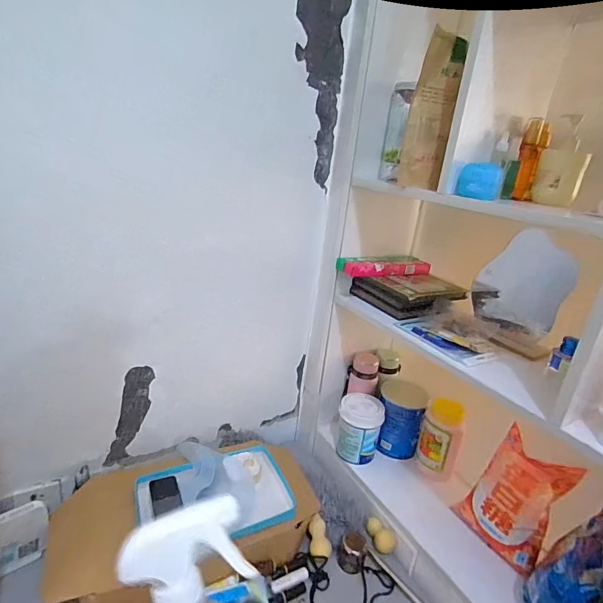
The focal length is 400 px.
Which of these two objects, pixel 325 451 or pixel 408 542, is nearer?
pixel 408 542

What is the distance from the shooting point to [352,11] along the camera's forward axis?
818mm

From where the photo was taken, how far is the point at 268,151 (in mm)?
887

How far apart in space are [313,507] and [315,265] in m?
0.570

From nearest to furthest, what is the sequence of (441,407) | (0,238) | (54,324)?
(0,238) → (54,324) → (441,407)

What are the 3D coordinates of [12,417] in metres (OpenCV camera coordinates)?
(-0.577, 0.232, 0.798)

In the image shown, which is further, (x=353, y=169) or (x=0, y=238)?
(x=353, y=169)

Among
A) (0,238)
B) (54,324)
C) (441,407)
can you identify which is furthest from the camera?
(441,407)

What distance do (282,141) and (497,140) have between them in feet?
1.419

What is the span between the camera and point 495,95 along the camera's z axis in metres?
0.774

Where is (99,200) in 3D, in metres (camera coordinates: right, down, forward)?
(-0.385, -0.192, 0.762)

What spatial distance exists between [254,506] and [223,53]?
2.922ft

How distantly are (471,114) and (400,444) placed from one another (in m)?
0.796

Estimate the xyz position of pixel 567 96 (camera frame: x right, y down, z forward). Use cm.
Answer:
(56.8, -43.7, 85.4)

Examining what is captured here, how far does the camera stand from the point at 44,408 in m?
0.826

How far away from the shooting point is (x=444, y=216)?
1.035 meters

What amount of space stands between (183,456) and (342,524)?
38.6cm

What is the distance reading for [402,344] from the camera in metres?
1.152

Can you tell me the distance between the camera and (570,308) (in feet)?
2.417

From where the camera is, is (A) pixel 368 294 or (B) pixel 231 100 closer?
(B) pixel 231 100

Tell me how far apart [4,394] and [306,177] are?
2.533ft

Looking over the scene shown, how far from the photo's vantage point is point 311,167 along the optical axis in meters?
0.923

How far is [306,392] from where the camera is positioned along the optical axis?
3.794 ft
